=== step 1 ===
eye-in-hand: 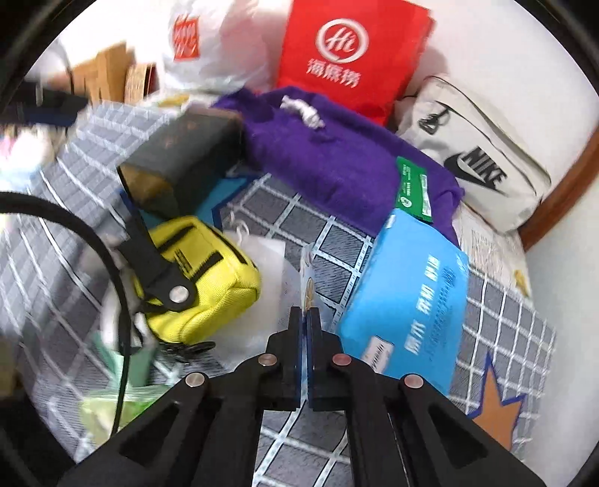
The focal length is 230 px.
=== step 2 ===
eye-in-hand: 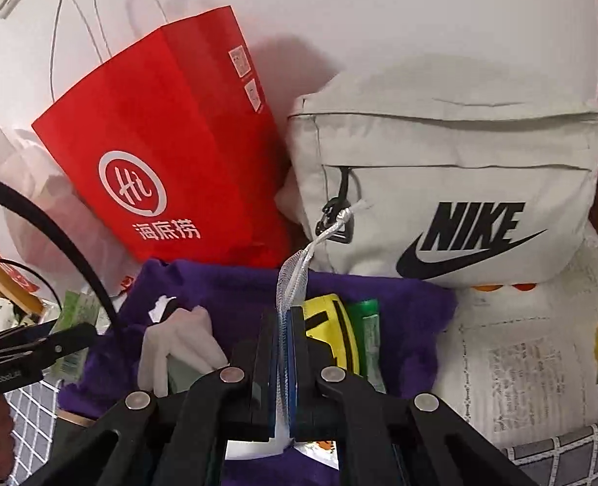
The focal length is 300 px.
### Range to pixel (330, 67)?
roughly 0.287 meters

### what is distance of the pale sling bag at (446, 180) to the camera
roughly 0.209 meters

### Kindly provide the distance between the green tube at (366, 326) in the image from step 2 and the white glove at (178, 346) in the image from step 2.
roughly 0.167 meters

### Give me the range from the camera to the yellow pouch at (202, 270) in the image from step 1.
roughly 0.121 meters

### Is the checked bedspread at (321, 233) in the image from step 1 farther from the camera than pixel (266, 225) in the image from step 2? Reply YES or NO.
NO

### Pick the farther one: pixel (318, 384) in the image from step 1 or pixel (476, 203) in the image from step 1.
pixel (476, 203) in the image from step 1

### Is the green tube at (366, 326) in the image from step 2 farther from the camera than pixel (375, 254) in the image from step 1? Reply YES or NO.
YES

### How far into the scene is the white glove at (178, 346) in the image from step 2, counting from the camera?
roughly 0.238 meters

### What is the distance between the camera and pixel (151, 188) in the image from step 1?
roughly 0.160 meters

